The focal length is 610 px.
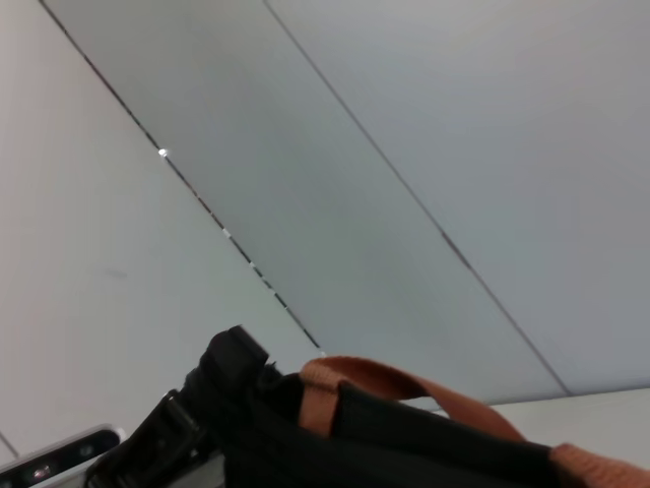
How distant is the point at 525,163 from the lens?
53.0cm

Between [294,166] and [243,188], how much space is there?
0.429ft

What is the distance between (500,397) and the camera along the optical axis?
73.5 cm

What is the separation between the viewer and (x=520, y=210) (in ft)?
1.840

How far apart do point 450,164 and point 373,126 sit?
0.091 m

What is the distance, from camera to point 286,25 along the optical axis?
62.4cm

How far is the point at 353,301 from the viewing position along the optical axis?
824mm

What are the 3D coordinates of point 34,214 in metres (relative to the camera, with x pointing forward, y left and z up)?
(0.857, 0.411, 0.044)

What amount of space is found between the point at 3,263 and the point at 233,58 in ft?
1.370

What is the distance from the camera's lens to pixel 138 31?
2.643 ft

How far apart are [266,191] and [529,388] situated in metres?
0.404

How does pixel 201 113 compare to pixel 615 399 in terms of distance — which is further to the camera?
pixel 201 113

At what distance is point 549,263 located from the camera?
573 millimetres

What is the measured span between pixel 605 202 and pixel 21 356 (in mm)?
715

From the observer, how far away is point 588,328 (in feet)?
1.928

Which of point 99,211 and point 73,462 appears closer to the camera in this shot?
point 73,462

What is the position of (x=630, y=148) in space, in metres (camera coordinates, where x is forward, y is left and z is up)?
(0.465, -0.223, 0.072)

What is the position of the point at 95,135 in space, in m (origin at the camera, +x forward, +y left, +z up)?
(0.920, 0.350, 0.163)

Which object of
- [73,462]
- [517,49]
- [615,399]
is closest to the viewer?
[73,462]

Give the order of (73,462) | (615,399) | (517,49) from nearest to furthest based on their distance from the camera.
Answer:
(73,462) < (517,49) < (615,399)

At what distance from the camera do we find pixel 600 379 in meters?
0.614

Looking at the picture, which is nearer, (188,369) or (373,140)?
(373,140)

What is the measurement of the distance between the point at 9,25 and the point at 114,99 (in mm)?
178
